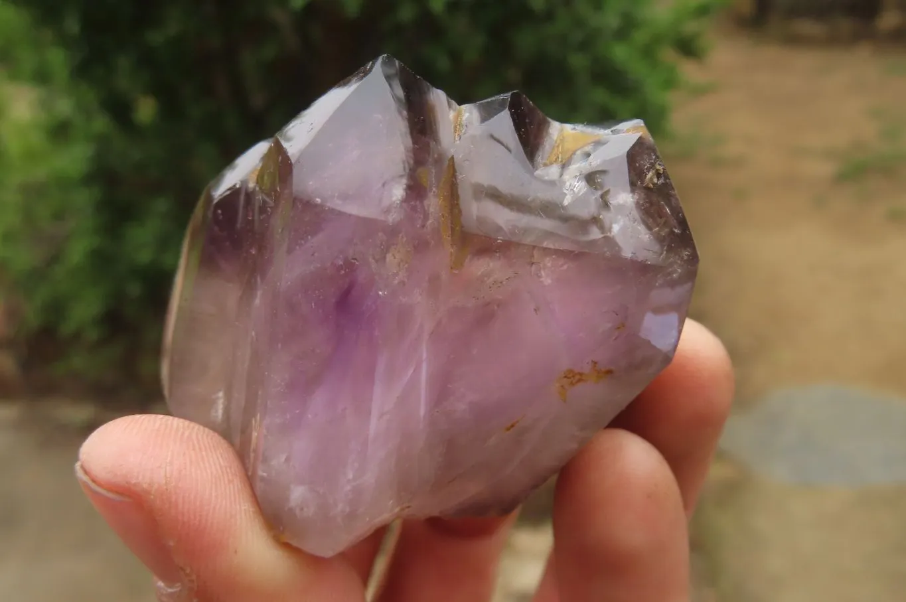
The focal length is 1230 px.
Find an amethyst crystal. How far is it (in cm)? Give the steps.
Location: (421, 302)
Opposite edges: (171, 404), (675, 201)
Span in the image = sqrt((675 - 171)^2 + (404 - 201)^2) = 543 px
Actual span ≈ 6.5 cm
Distance from the camera = focal length * actual span / span in the image = 1230 * 6.5 / 543 = 14.7 cm
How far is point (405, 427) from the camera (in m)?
0.147
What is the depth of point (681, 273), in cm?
15.0
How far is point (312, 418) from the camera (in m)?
0.145
